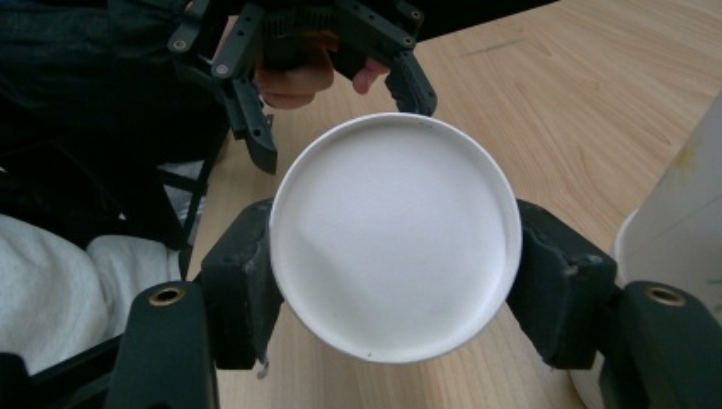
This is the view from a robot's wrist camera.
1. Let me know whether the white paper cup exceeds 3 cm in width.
yep
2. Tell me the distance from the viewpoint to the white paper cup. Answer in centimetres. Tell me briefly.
The range from the camera to the white paper cup is 8.3 cm.
